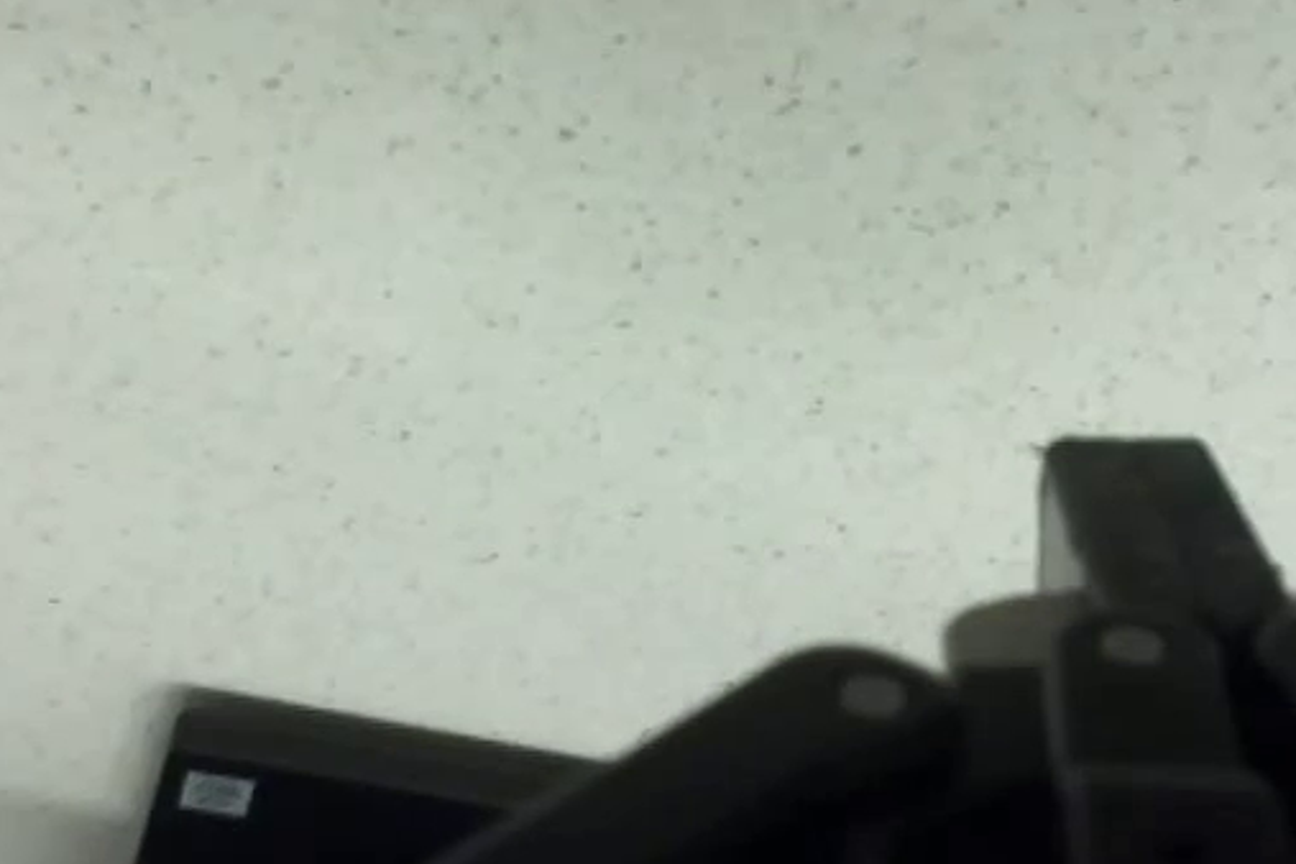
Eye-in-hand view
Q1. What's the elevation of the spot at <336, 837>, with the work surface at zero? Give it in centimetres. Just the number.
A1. 2.0

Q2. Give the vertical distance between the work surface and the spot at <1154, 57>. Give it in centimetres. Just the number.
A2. 0.0

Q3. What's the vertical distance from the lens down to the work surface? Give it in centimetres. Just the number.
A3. 23.7

